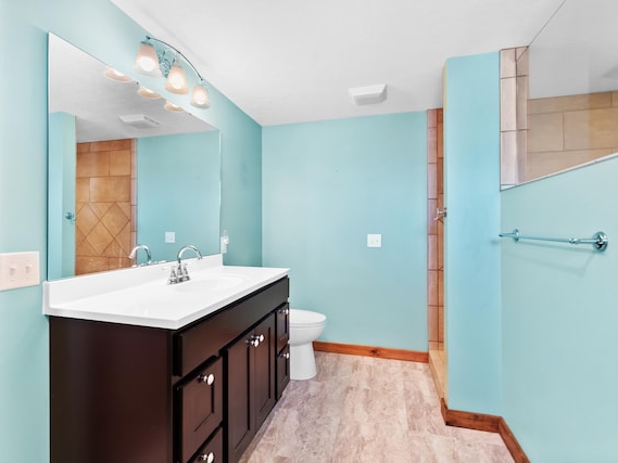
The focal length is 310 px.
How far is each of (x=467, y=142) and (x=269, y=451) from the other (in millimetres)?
2056

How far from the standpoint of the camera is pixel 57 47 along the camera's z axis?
3.72 feet

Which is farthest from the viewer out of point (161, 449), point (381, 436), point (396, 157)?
point (396, 157)

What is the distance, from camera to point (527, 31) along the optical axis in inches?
66.4

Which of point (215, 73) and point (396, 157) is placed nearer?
point (215, 73)

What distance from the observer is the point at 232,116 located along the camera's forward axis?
8.23ft

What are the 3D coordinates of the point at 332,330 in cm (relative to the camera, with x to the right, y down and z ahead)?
(22, 93, 295)

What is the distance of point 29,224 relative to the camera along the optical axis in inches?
41.8

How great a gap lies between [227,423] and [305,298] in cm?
172

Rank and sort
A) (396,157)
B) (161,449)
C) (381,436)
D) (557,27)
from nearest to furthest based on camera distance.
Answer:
(161,449) → (557,27) → (381,436) → (396,157)

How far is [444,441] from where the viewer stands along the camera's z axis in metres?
1.76

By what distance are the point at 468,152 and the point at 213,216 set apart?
5.56ft

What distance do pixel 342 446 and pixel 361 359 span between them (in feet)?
3.80

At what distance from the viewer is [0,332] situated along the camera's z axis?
974mm

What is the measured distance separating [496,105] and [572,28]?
547 mm

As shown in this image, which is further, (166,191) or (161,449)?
(166,191)

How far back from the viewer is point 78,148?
1.29 metres

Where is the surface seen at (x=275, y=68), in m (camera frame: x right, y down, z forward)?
(-0.22, -1.06, 2.03)

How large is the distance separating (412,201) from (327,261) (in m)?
0.94

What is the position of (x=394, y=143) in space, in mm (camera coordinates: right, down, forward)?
(760, -786, 2825)

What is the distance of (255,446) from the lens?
1.68 m

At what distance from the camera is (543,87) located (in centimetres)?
154

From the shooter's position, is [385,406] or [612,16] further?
[385,406]
